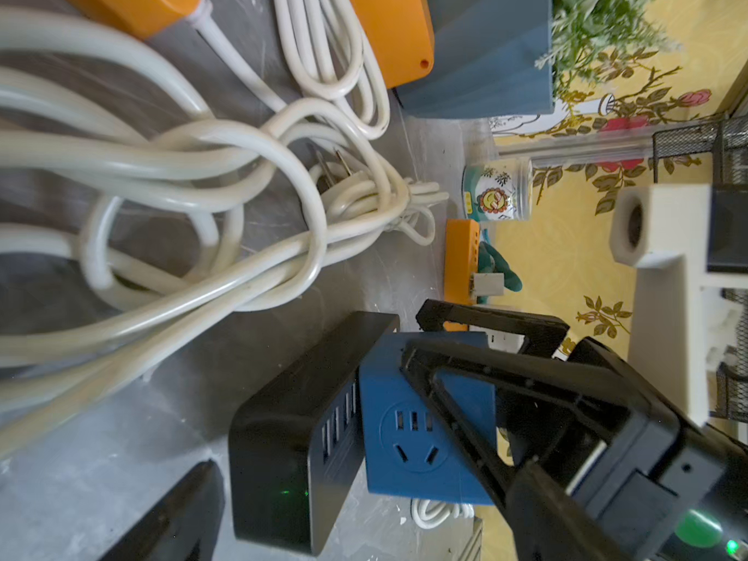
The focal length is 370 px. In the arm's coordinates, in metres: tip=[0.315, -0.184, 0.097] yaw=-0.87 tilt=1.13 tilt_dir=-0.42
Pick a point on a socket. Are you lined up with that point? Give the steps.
Socket: at (282, 458)
Going straight down, the gripper lands at: (149, 413)
Offset right in the picture ~ 0.014 m
Offset up in the picture ~ -0.009 m
Picture right, in the arm's axes = (cos(yaw), sin(yaw)) = (cos(-0.87), sin(-0.87)) = (0.645, -0.764)
Picture up, in the arm's axes = (-sin(yaw), cos(yaw)) = (0.764, 0.645)
Move = offset right * picture right + offset up * picture up = 0.014 * (0.645, -0.764) + (-0.009) * (0.764, 0.645) = (0.002, -0.017) m
Target = tip + move = (0.315, -0.184) + (0.002, -0.017) = (0.317, -0.201) m
Length of the move = sqrt(0.002**2 + (-0.017)**2) = 0.017 m
Lined up (within 0.02 m)? 0.017 < 0.02, so yes
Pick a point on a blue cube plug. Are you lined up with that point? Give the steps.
Blue cube plug: at (423, 429)
Going straight down, the gripper lands at: (149, 413)
Offset right in the picture ~ 0.060 m
Offset up in the picture ~ -0.011 m
Picture right, in the arm's axes = (cos(yaw), sin(yaw)) = (cos(-0.87), sin(-0.87)) = (0.645, -0.764)
Picture up, in the arm's axes = (-sin(yaw), cos(yaw)) = (0.764, 0.645)
Move = offset right * picture right + offset up * picture up = 0.060 * (0.645, -0.764) + (-0.011) * (0.764, 0.645) = (0.030, -0.053) m
Target = tip + move = (0.315, -0.184) + (0.030, -0.053) = (0.345, -0.237) m
Length of the move = sqrt(0.030**2 + (-0.053)**2) = 0.061 m
Lined up (within 0.02 m)? 0.061 >= 0.02, so no
